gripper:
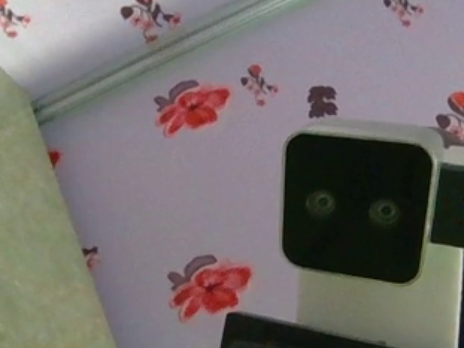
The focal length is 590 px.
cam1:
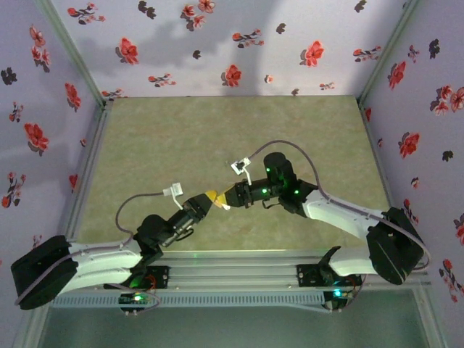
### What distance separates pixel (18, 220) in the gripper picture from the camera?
63.1 centimetres

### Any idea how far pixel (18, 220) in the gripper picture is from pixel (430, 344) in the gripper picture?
54.3 centimetres

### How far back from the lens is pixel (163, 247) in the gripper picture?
82.5 centimetres

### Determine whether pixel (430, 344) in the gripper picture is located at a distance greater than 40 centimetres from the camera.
no

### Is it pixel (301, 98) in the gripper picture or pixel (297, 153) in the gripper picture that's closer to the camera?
pixel (297, 153) in the gripper picture

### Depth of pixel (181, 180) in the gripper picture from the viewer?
85.8 centimetres

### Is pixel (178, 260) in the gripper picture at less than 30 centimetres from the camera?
no

